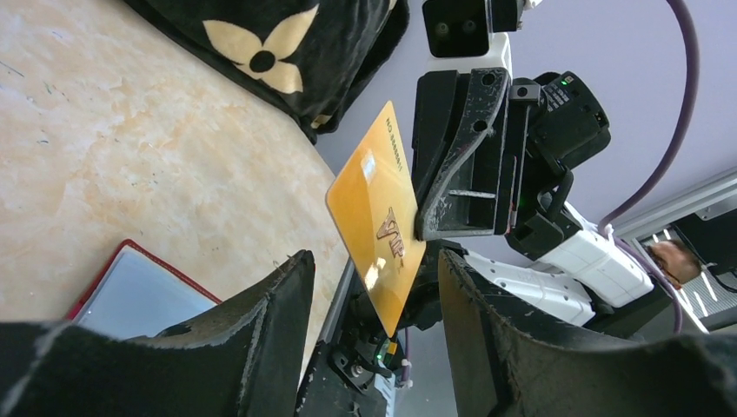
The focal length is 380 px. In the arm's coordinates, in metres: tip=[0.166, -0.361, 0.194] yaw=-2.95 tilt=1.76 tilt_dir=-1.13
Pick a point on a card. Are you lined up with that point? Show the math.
Card: pixel (380, 218)
Spot straight below the gripper: (374, 257)
Gap right in the picture ≈ -0.013 m
Gap up in the picture ≈ 0.001 m
Picture right, in the arm's axes = (cos(yaw), sin(yaw)) = (cos(-2.95), sin(-2.95)) = (-0.982, -0.190)
Picture up, in the arm's axes = (-sin(yaw), cos(yaw)) = (0.190, -0.982)
Move = gap right × picture right + gap up × picture up = -0.013 × (-0.982, -0.190) + 0.001 × (0.190, -0.982) = (0.013, 0.001) m
New position = tip + move = (0.166, -0.361) + (0.013, 0.001) = (0.179, -0.360) m
Distance to move = √(0.013² + 0.001²) = 0.013 m
Lined up (within 0.02 m)? 0.013 < 0.02, so yes
